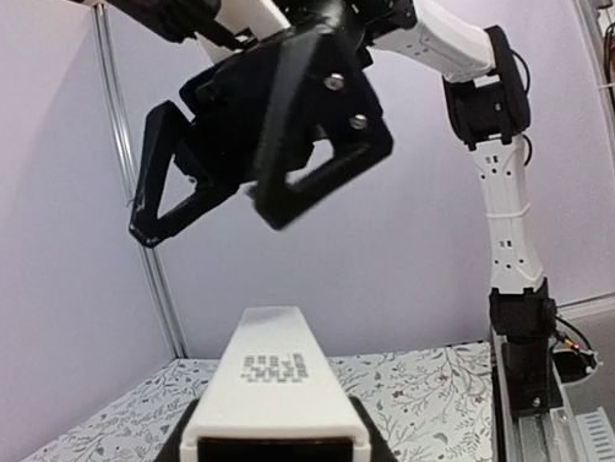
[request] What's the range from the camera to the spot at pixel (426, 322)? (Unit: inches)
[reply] Around 31 in.
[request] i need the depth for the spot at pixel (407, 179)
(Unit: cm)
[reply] Close to 74 cm.
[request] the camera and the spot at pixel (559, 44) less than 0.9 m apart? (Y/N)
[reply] Y
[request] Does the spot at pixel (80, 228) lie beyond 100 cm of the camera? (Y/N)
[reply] N
